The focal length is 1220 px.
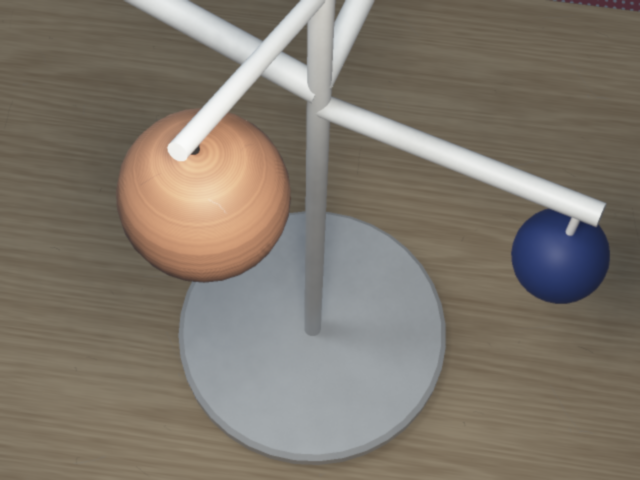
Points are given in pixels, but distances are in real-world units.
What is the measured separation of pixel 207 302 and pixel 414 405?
136 mm

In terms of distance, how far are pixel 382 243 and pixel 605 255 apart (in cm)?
26.5

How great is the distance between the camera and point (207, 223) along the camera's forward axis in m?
0.373

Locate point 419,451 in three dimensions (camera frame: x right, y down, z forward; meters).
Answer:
(0.057, 0.121, 0.700)

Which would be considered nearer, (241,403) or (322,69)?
(322,69)

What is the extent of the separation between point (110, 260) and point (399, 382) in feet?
0.633

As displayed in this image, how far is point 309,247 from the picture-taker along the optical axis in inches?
23.91

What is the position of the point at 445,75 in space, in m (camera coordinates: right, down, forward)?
(0.083, -0.109, 0.811)

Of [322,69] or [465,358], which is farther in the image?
[465,358]

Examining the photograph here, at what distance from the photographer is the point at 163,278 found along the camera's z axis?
2.443 feet

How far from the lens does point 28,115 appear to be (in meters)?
0.793

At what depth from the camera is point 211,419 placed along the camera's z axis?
699 mm

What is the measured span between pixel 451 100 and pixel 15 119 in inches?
11.19

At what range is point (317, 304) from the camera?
673 millimetres

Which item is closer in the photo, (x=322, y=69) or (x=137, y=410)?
(x=322, y=69)

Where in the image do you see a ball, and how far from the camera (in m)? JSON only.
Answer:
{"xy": [204, 199], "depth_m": 0.371}

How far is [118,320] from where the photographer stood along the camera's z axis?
73.2 cm

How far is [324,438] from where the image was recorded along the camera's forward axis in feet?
2.259
